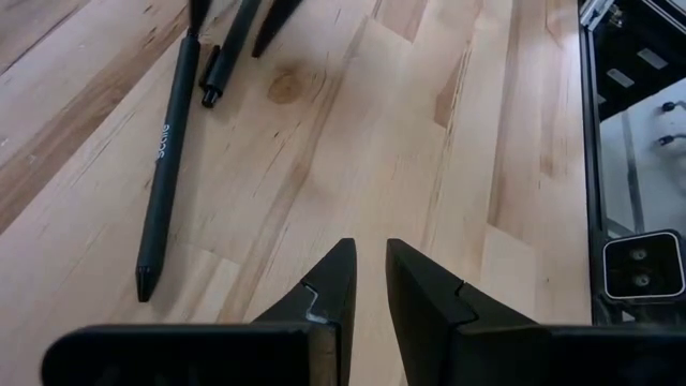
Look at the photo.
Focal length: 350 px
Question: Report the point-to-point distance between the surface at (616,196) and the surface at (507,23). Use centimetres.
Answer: 201.2

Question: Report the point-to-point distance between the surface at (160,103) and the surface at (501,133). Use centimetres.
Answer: 24.0

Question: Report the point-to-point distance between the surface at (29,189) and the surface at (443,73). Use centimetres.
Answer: 26.5

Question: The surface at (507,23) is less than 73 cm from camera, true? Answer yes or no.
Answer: Yes

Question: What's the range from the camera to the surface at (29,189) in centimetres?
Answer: 14.3

